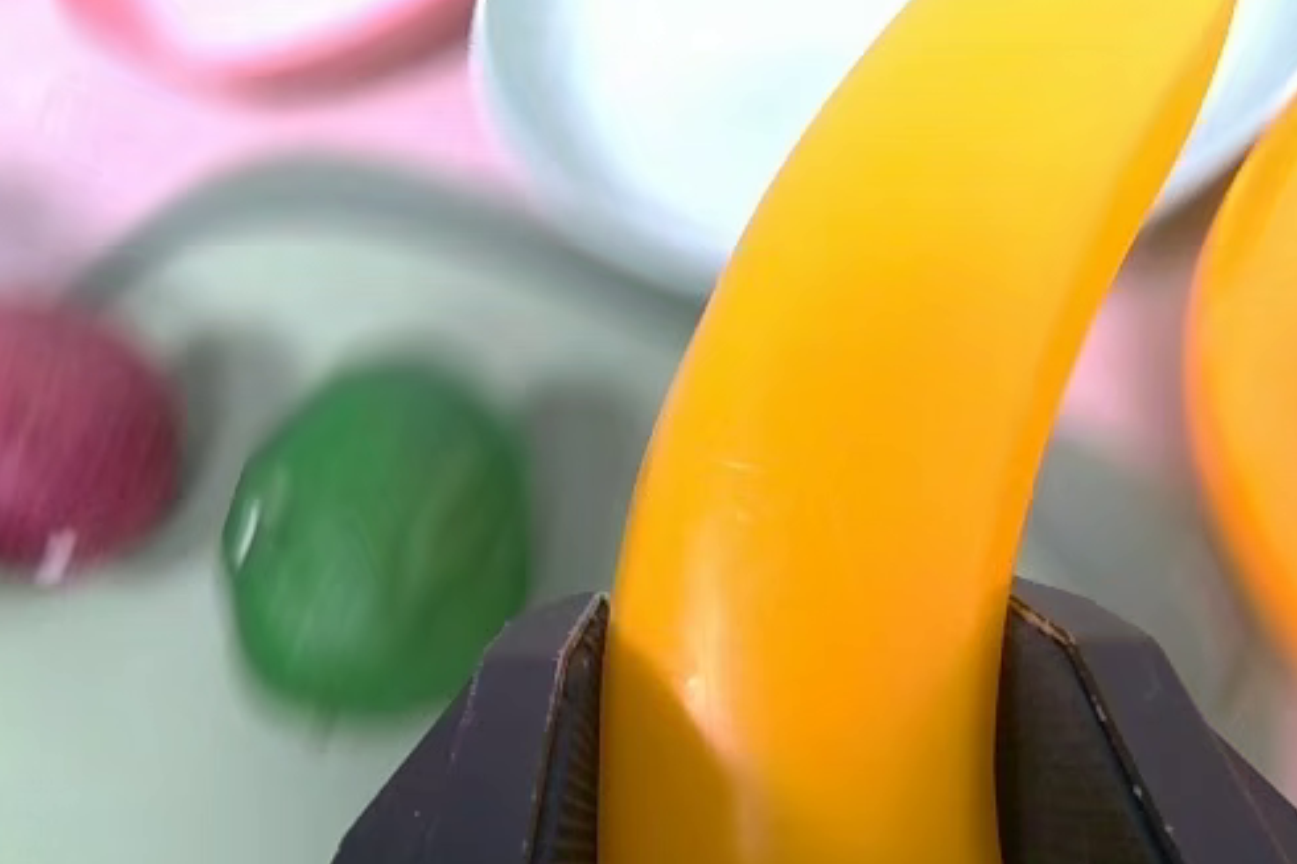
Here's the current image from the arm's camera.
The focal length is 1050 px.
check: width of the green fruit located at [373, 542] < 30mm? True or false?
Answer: False.
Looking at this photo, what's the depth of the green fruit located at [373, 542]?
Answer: 17.7cm.
